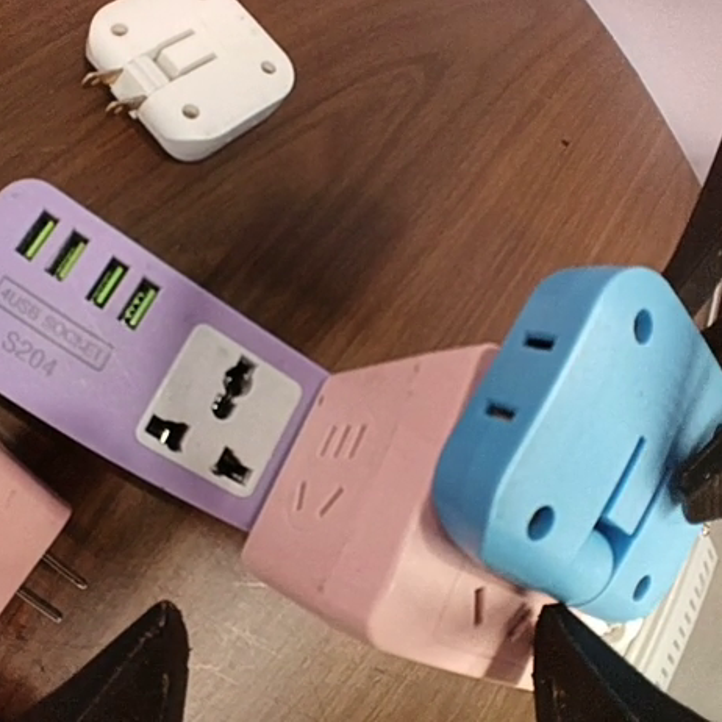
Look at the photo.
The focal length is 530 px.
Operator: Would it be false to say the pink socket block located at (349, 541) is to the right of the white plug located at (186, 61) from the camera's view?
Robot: no
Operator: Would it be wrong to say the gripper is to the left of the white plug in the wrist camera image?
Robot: yes
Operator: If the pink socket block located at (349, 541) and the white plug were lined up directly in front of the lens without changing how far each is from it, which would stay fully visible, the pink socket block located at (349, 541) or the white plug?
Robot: the pink socket block
